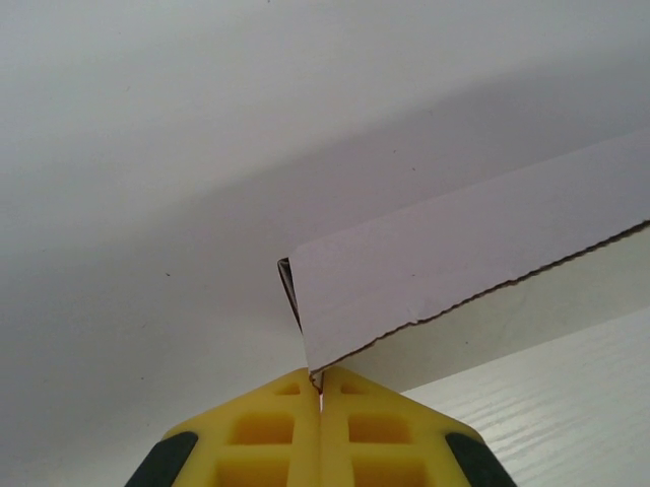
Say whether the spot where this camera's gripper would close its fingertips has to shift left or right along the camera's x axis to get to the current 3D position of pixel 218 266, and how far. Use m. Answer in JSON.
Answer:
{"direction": "left", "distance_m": 0.051}

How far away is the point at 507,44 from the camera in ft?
0.736

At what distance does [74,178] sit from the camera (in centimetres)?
19.0

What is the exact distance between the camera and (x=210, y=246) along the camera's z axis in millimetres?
191

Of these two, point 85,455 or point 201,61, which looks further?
point 201,61

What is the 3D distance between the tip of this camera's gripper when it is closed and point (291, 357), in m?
0.096

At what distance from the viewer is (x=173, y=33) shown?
20.6cm

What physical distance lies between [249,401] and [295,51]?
0.623ft

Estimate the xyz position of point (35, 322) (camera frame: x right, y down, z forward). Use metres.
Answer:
(-0.129, 0.035, 0.178)

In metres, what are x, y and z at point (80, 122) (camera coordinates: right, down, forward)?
(-0.119, -0.060, 0.194)

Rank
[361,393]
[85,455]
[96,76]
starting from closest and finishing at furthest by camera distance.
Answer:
[361,393], [85,455], [96,76]

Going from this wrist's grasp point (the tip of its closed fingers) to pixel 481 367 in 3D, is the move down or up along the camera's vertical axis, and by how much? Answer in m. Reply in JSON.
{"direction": "down", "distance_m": 0.026}

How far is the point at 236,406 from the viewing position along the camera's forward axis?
73mm

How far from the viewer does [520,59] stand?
224 millimetres

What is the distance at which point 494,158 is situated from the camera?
212 millimetres

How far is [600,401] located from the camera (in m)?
0.197

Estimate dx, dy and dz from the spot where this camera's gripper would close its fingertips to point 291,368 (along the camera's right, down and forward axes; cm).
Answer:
(-1.6, 2.4, 9.2)

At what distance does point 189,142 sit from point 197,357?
0.104 meters

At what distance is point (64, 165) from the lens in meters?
0.190

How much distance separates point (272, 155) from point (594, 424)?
0.209 m

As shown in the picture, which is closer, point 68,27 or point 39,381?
point 39,381

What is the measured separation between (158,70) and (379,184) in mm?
127

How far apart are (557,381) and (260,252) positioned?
0.527 feet

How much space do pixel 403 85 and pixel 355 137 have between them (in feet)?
0.134

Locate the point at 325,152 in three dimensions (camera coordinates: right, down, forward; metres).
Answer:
(0.002, -0.046, 0.204)

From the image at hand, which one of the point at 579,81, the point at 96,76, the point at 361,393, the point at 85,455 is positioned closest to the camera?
the point at 361,393

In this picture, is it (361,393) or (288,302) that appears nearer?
(361,393)
